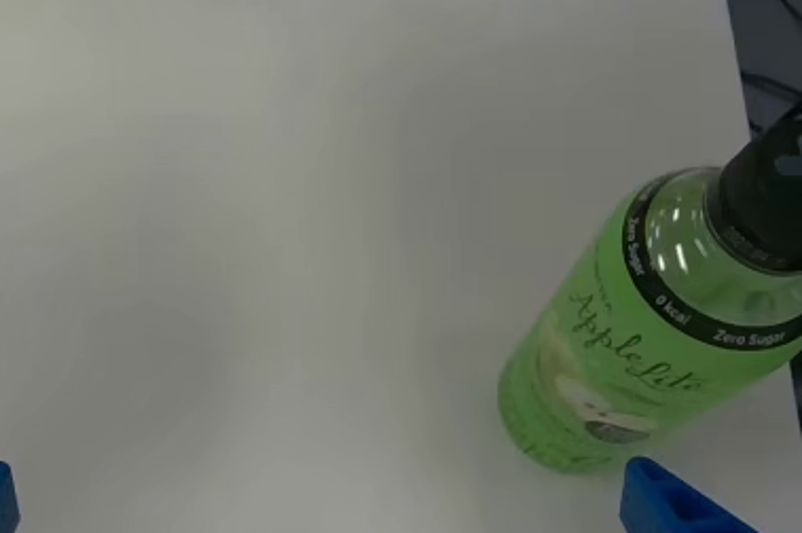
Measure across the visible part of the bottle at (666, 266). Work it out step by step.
True size: about 6.3 cm
Opposite edges: (626, 198), (739, 389)
Size in pixels = sqrt((739 - 626)^2 + (389 - 198)^2) = 222 px
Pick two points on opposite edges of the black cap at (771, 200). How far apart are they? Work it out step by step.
True size: about 3.4 cm
Opposite edges: (771, 127), (771, 269)
Size in pixels = 269 - 127 = 142 px
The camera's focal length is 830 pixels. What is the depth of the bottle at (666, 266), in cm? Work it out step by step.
Distance from the camera = focal length * true size / size in pixels = 830 * 6.3 / 222 = 23.6 cm
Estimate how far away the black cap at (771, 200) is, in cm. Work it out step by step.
Distance from the camera = focal length * true size / size in pixels = 830 * 3.4 / 142 = 19.9 cm
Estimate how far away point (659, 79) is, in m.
0.457
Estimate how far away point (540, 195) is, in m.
0.424
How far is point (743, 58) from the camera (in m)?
1.398
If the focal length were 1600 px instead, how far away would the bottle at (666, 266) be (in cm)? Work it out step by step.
Distance from the camera = focal length * true size / size in pixels = 1600 * 6.3 / 222 = 45.4 cm
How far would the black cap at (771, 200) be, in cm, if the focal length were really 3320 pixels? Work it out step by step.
Distance from the camera = focal length * true size / size in pixels = 3320 * 3.4 / 142 = 79.5 cm
